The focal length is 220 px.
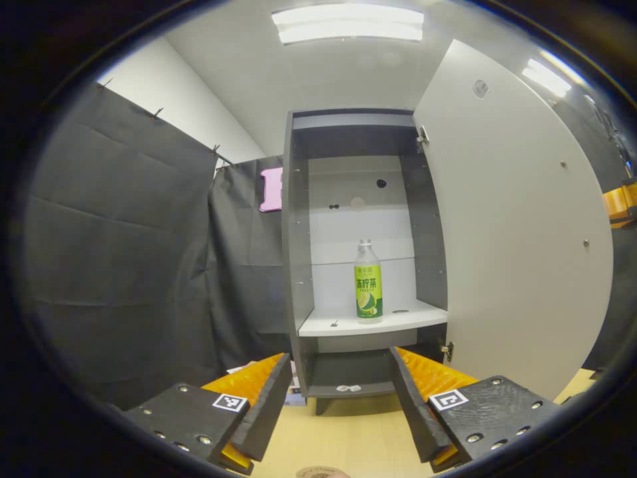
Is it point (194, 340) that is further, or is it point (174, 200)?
point (174, 200)

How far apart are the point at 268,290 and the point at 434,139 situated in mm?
1071

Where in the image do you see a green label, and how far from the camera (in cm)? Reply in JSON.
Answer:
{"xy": [368, 281], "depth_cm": 47.2}

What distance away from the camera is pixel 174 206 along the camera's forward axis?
998mm

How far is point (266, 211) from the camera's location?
1294mm

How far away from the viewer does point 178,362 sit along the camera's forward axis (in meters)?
0.709

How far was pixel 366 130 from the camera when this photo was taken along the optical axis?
0.570m

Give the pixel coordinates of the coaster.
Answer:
(322, 472)

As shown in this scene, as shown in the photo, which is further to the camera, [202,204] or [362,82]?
[362,82]

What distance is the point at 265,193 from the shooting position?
4.425 ft

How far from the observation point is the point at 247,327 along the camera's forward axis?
104.9 cm

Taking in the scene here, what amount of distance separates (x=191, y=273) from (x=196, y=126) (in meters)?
1.640

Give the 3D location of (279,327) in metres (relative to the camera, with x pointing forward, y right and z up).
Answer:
(1.031, -0.215, -0.534)

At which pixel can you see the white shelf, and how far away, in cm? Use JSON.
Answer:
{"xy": [335, 322], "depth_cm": 50.1}

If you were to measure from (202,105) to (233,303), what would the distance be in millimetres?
2227

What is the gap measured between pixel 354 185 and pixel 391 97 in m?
2.333

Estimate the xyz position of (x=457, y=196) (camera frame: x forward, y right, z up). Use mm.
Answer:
(362, 284, 102)

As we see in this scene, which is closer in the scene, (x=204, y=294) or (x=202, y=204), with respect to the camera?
(x=204, y=294)

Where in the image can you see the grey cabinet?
(298,265)

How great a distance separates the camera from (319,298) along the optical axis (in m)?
0.730

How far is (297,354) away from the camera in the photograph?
1.373 ft
